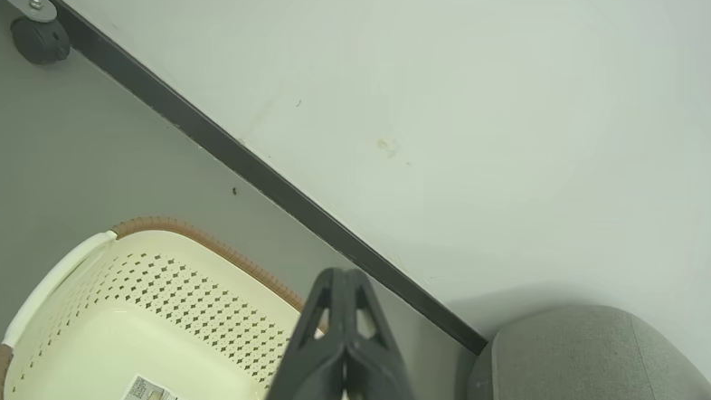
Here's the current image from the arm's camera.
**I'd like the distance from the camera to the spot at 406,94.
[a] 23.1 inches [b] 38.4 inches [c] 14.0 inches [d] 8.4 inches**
a

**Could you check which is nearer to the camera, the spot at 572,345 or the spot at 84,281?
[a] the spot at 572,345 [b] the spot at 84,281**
b

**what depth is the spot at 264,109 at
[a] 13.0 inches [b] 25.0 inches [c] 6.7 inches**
b

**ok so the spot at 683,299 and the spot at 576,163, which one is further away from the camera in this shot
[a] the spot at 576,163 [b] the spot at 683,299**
b

